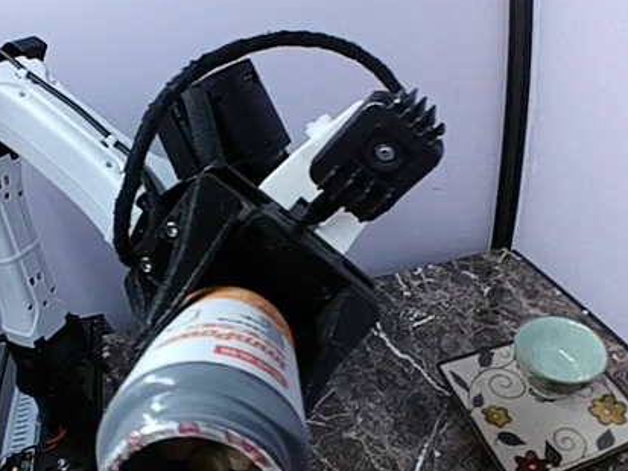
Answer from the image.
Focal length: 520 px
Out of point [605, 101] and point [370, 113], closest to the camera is point [370, 113].
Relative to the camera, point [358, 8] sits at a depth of 696 millimetres.
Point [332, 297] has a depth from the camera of 229 millimetres.
